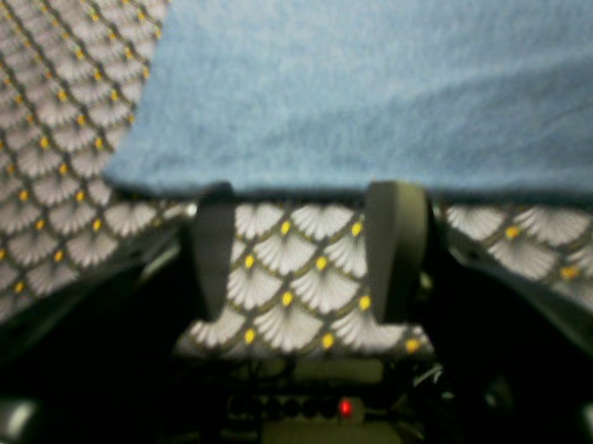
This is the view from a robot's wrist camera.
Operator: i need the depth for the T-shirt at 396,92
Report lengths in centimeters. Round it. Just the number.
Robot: 21
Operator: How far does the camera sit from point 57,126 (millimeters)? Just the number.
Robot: 245
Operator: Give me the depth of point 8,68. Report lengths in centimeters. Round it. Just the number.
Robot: 27
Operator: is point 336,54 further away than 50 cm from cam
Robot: nope
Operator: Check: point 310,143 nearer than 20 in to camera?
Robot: yep
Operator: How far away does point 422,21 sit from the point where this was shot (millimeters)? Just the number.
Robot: 229
